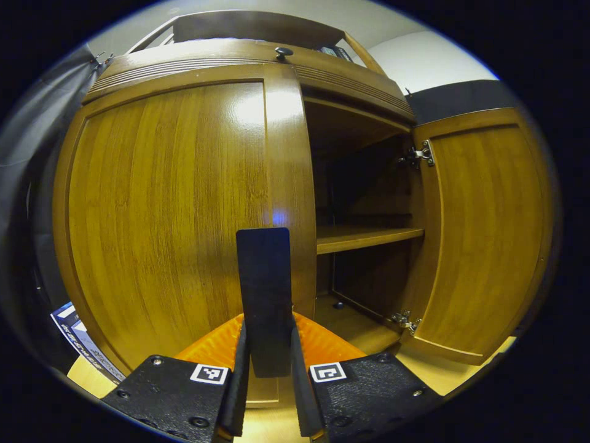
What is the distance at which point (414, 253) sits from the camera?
31.7 centimetres

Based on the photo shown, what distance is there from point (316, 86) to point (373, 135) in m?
0.18

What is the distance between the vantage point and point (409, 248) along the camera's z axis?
33.0 centimetres

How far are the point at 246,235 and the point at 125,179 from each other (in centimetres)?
13.2

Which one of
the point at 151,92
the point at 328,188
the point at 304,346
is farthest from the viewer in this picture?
the point at 328,188

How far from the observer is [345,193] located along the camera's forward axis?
19.78 inches

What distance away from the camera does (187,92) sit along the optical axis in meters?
0.14

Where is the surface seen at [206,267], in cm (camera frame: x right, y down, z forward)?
(-7.4, 4.5, 15.1)

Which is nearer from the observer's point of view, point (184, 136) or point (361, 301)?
point (184, 136)

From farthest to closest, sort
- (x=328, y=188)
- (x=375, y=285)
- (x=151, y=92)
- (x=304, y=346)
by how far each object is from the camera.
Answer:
(x=328, y=188), (x=375, y=285), (x=151, y=92), (x=304, y=346)

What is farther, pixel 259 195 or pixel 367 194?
pixel 367 194

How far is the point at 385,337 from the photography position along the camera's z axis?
33.4 cm

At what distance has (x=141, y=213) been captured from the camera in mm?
130

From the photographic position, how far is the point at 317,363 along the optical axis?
7.1cm

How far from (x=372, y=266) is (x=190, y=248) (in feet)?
1.35

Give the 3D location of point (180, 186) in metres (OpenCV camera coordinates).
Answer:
(-0.094, -0.035, 0.142)

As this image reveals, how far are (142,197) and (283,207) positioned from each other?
12.4 centimetres

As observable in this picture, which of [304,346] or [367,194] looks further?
[367,194]

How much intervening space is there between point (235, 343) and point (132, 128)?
0.736 ft

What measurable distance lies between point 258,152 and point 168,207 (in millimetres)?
95

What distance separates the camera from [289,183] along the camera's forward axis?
0.549 ft

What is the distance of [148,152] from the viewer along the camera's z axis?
129 millimetres

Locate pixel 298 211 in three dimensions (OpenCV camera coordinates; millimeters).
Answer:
(3, -10, 170)
